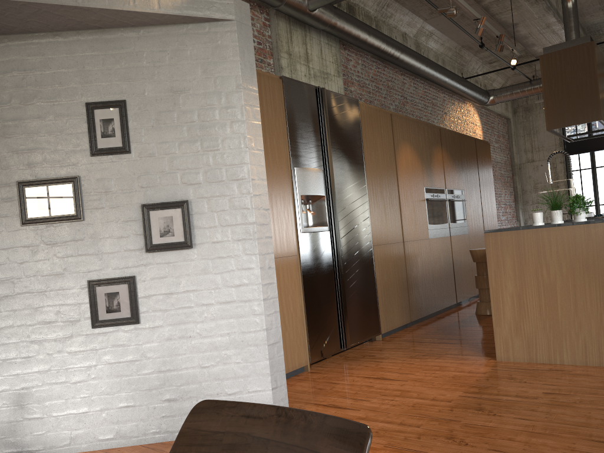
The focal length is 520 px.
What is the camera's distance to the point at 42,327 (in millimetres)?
3642

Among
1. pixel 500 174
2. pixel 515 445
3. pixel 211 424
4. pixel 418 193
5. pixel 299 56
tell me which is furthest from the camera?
pixel 500 174

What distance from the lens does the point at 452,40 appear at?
11035 millimetres

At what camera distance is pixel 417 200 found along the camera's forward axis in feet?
25.4

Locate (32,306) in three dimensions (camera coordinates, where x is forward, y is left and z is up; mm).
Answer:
(3641, 1879, -439)

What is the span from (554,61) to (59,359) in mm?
6877

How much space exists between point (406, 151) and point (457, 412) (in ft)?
15.2

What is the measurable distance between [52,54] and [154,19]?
0.77 m

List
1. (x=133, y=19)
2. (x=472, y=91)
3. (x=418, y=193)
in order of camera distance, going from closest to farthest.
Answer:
(x=133, y=19) → (x=418, y=193) → (x=472, y=91)

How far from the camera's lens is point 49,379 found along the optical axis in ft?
12.0

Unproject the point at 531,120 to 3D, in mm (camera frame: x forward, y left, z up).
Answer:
(15320, -6715, 3597)

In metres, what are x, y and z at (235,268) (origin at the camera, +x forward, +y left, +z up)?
(3.75, 0.48, -0.18)

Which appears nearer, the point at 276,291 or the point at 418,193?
the point at 276,291

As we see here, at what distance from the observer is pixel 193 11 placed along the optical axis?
12.0 feet

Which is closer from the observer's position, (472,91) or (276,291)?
(276,291)

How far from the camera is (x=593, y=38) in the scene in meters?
11.8

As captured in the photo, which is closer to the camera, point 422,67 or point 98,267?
point 98,267

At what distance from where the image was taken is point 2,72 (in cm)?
364

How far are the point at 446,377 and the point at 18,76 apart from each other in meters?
4.13

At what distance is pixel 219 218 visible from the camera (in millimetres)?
3746

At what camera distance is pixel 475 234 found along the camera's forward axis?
9.66m

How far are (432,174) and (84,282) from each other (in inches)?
236

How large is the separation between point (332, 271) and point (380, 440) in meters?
2.62
